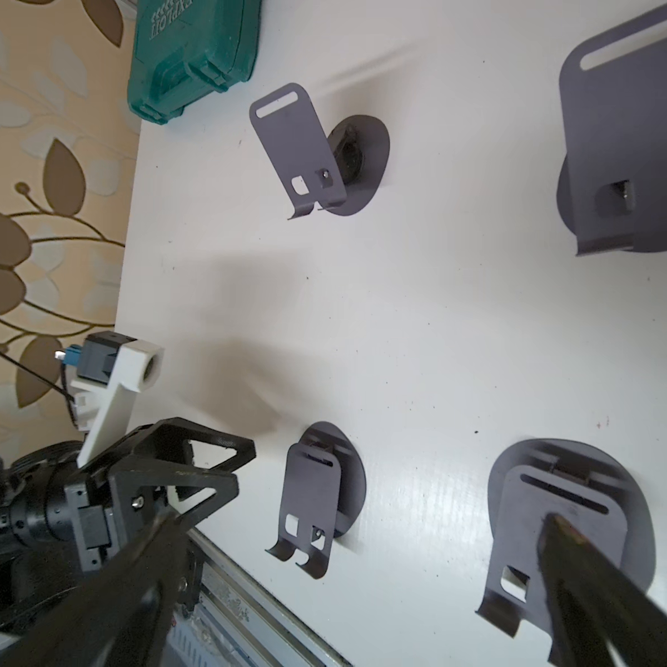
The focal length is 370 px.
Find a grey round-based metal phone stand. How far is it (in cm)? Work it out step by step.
Position in the image: (324, 484)
Edges: (282, 492), (361, 508)
Size in pixels = sqrt((361 - 282)**2 + (508 - 492)**2) = 81 px
Physical size ~ 6.9 cm
Distance from the camera = focal length * physical size / size in pixels = 370 * 6.9 / 81 = 31.5 cm
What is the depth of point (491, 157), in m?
0.25
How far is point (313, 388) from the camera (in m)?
0.33
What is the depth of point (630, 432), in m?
0.20
